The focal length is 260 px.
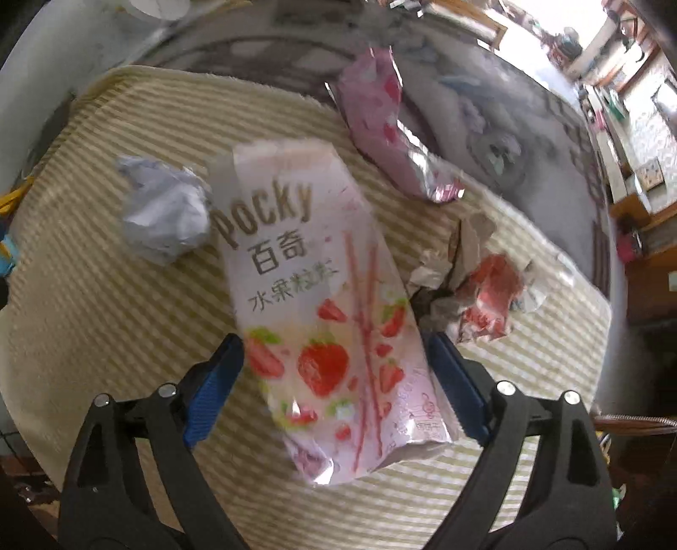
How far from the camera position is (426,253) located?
15.3 cm

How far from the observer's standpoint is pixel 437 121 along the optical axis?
190mm

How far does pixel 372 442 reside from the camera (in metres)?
0.094

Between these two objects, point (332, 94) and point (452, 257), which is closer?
point (452, 257)

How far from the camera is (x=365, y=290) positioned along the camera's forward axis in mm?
101

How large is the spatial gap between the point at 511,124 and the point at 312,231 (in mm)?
267

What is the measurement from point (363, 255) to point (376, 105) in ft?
0.349

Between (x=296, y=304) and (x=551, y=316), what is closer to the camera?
(x=296, y=304)

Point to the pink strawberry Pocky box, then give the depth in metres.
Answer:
(321,296), 0.100 metres

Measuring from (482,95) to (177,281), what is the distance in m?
0.340

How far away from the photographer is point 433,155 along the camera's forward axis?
0.574ft

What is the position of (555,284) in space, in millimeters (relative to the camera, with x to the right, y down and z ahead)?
(182, 16, 158)

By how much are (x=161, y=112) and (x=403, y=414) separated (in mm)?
298

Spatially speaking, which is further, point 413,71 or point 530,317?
point 413,71

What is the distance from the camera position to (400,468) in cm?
12.1

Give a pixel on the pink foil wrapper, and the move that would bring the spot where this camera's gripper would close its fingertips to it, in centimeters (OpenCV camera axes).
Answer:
(389, 126), offset (3.1, -11.9, 0.8)

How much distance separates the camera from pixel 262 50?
20.8 cm

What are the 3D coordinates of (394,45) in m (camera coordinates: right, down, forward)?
(0.071, -0.267, 0.226)

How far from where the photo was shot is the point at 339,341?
0.099 meters
